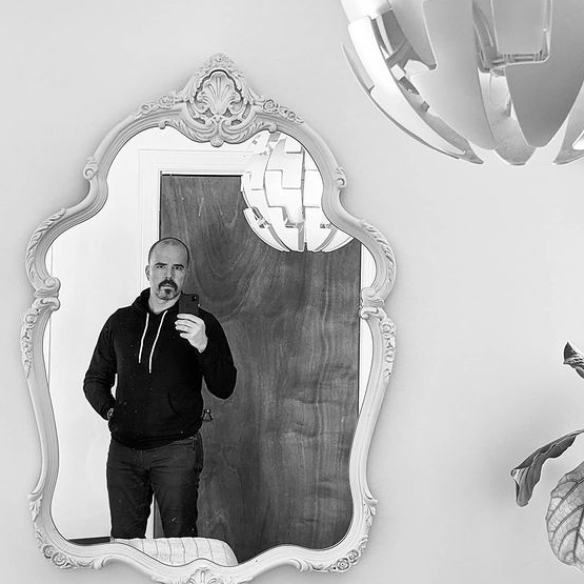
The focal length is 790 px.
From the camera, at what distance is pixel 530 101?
2.07ft

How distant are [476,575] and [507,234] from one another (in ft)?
2.72

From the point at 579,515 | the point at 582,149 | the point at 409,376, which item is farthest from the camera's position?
the point at 409,376

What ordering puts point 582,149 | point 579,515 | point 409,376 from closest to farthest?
point 582,149, point 579,515, point 409,376

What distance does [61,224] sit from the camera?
6.13ft

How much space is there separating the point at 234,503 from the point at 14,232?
0.83 m

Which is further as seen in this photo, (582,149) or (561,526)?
(561,526)

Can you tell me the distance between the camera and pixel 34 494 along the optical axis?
6.01 feet

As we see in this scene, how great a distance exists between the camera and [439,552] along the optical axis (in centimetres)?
190

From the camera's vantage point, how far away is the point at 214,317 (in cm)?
189

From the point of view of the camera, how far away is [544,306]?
6.35 feet

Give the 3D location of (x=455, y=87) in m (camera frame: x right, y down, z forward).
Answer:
(0.13, -0.16, 0.64)

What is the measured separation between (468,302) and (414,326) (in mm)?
147

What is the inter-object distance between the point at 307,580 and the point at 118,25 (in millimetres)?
1409

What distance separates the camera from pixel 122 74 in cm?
192

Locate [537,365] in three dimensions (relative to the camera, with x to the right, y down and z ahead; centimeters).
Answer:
(60, 18, 192)

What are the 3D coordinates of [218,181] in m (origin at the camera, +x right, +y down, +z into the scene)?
(-0.18, -0.26, 1.89)

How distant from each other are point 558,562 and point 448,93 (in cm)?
159

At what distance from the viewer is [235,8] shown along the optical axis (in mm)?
1936

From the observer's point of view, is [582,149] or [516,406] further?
[516,406]

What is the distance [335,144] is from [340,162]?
1.8 inches

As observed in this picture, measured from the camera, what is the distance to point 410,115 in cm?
73

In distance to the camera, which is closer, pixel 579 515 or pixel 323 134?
pixel 579 515
